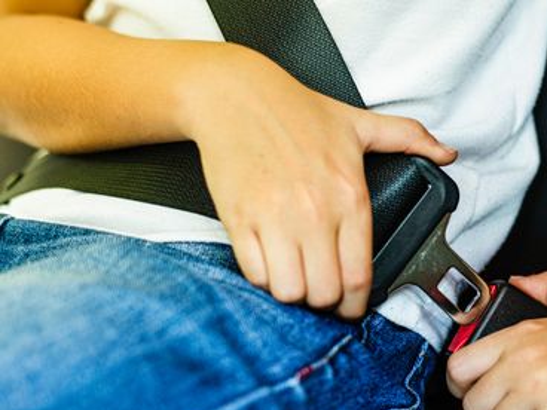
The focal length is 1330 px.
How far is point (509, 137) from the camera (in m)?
0.535
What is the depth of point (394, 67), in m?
0.497
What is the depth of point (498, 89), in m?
0.524
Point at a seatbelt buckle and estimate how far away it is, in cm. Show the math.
Position in the image: (498, 315)
Edge pixels: (446, 348), (529, 297)
Size in the image = √((529 − 446)² + (348 − 297)²) = 97 px
Actual size ≈ 3.6 cm
Distance from the camera = focal length × actual size / size in the image = 1330 × 3.6 / 97 = 49.4 cm
